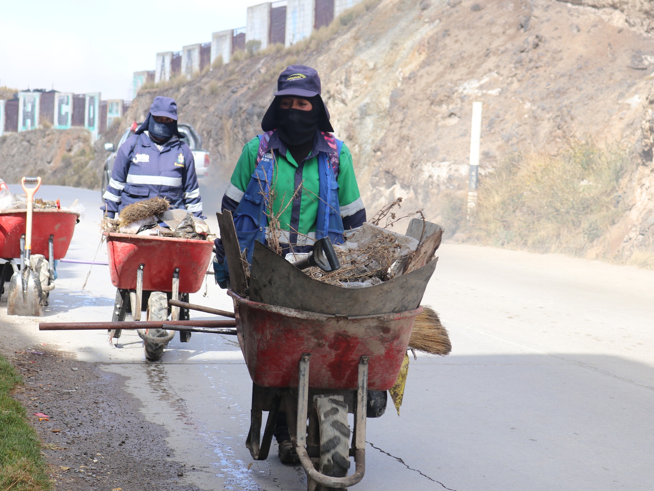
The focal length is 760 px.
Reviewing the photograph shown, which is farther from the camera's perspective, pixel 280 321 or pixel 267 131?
pixel 267 131

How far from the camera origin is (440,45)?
93.3 ft

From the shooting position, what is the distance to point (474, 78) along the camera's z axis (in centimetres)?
2568

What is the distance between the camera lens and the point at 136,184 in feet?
22.9

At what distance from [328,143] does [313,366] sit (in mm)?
1379

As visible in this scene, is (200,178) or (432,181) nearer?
(432,181)

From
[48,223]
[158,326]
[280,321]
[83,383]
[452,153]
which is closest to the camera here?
[280,321]

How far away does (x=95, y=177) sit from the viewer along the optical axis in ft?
163

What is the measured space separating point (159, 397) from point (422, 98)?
2296 centimetres

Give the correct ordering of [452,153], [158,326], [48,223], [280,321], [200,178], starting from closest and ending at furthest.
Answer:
[280,321] → [158,326] → [48,223] → [452,153] → [200,178]

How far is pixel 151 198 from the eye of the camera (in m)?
6.73

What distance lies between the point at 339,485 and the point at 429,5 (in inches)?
1218

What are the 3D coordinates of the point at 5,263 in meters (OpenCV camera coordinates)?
(-3.58, 0.20, 8.58)

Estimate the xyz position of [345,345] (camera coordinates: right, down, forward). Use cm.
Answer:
(8, 43, 325)

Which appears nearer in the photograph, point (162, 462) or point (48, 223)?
point (162, 462)

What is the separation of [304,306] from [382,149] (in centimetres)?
2473

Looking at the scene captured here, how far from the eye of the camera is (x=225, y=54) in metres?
53.3

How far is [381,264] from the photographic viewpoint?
3474mm

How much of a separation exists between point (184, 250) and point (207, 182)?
110ft

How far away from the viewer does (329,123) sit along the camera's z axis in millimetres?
4122

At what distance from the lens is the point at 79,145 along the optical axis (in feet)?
239

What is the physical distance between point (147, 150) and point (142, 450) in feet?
11.2

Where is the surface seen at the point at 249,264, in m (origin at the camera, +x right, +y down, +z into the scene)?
(-0.37, 0.09, 3.64)
